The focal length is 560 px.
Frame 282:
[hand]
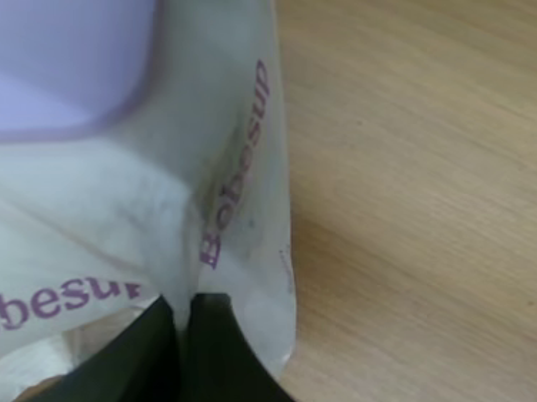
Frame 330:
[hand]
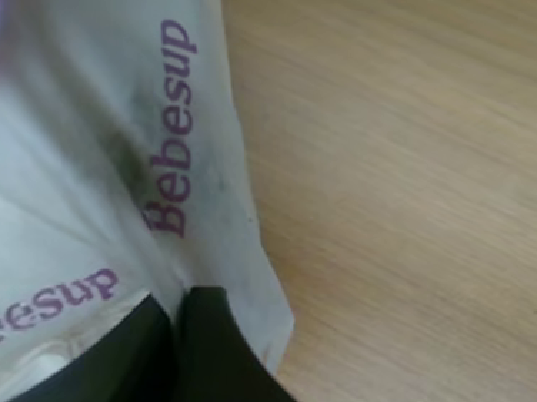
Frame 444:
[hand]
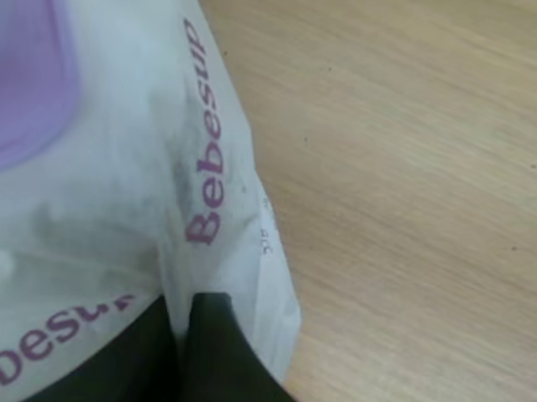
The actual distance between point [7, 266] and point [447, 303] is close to 12.3 cm.
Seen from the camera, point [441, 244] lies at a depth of 17.0 cm.
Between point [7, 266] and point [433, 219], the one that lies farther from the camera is point [433, 219].
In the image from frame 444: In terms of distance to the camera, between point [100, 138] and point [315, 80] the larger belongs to point [315, 80].
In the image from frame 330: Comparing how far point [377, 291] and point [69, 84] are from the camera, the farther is point [377, 291].
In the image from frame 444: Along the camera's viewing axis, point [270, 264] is 15.3 cm out.
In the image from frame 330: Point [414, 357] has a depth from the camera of 17.3 cm.
